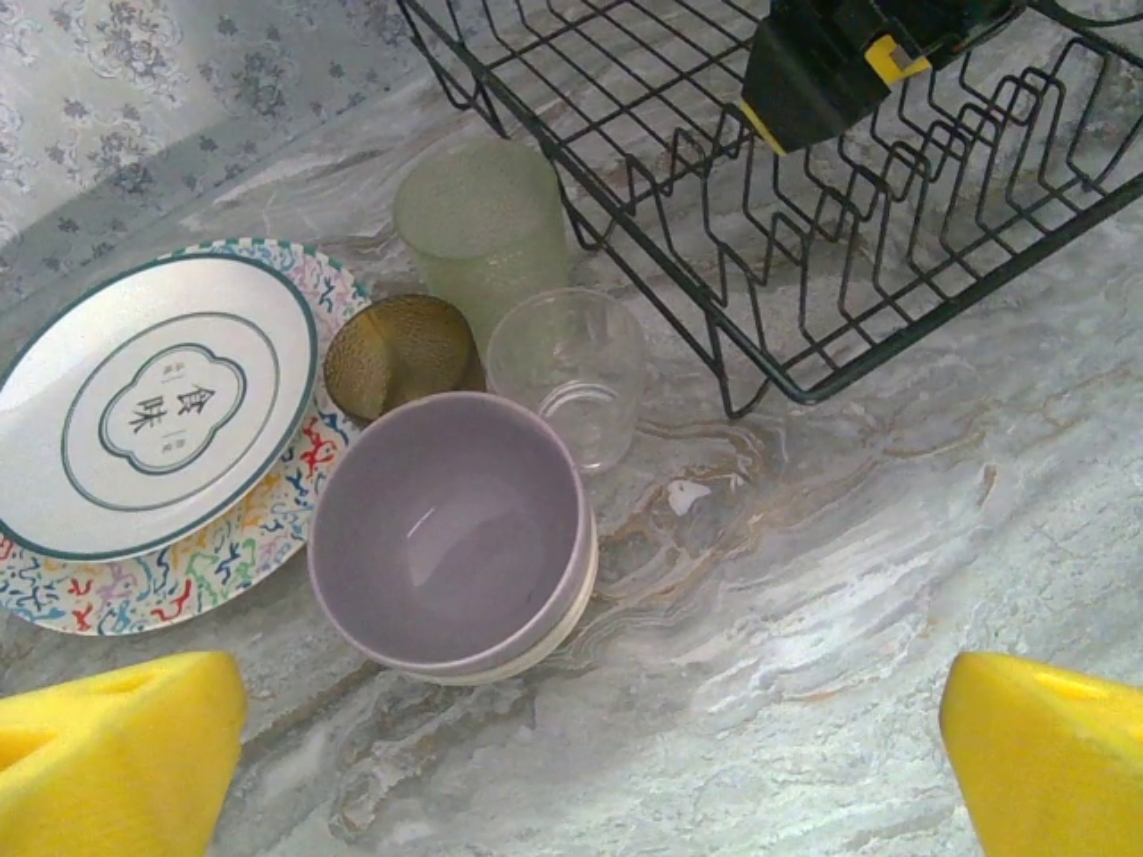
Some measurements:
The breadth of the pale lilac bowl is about 11.8 cm.
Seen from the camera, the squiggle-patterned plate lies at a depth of 35.7 cm.
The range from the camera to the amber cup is 33.9 cm.
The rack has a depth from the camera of 45.0 cm.
